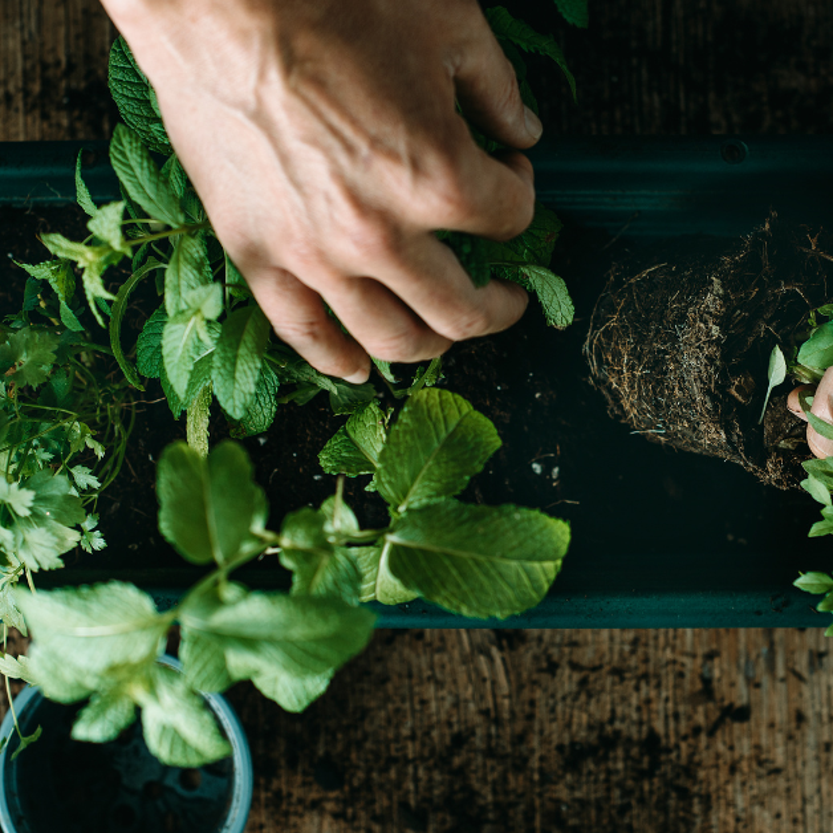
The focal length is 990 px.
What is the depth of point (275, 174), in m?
0.446
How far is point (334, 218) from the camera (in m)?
0.441
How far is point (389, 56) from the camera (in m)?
0.440
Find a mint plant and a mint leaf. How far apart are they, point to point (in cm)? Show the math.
Mint plant: pixel (316, 600), depth ≈ 35.2 cm
Mint leaf: pixel (276, 641), depth ≈ 34.7 cm
Offset in the image plane ≈ 1.9 cm
Depth offset = 35.2 − 34.7 = 0.5 cm
Straight-line distance = √(offset in the image plane² + depth offset²) = √(1.9² + 0.5²) = 2.0 cm
